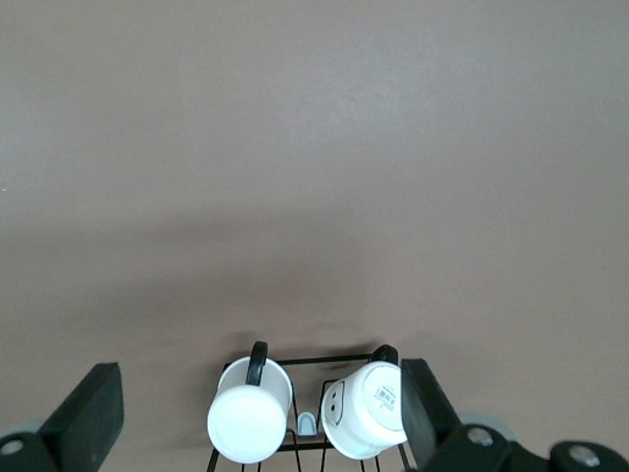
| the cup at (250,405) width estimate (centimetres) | 8 |
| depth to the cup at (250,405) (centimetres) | 51 |
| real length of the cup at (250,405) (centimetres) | 12 |
